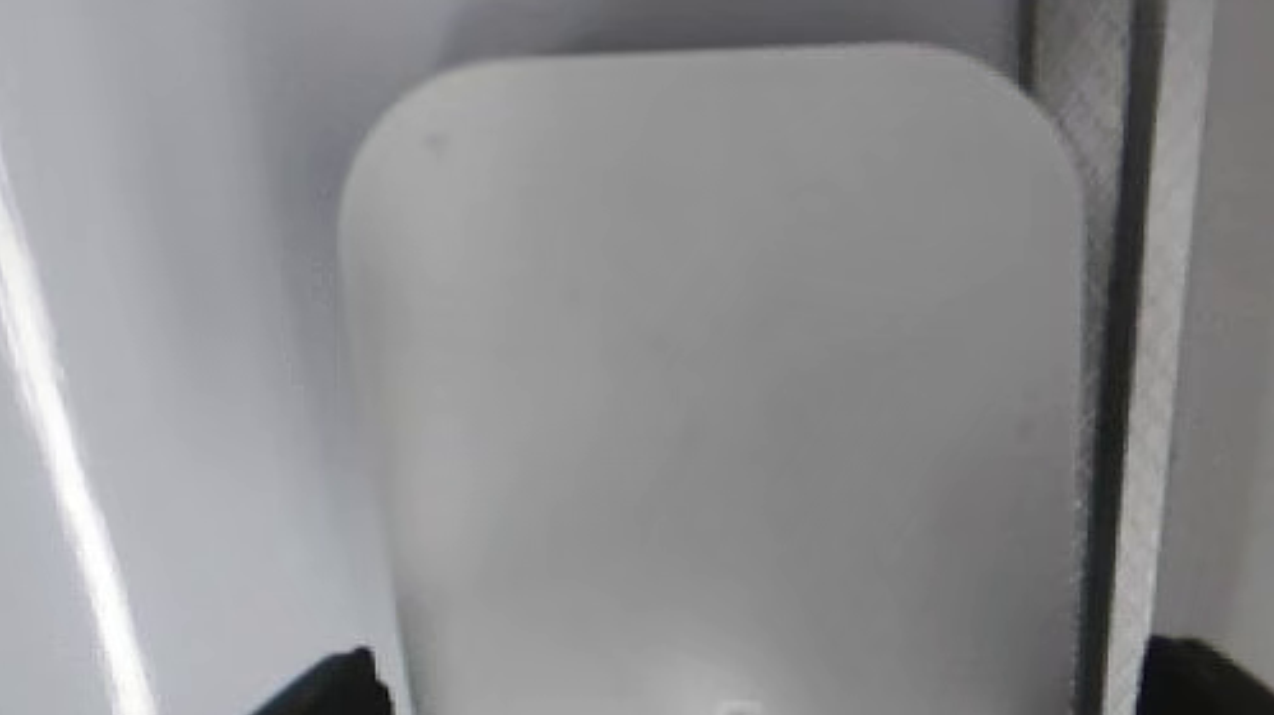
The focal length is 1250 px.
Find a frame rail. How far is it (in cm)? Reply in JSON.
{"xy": [1119, 282], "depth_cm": 13.1}
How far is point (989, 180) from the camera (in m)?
0.107
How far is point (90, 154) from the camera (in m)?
0.132
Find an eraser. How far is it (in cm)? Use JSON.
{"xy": [726, 588], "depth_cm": 11.5}
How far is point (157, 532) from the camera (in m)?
0.150
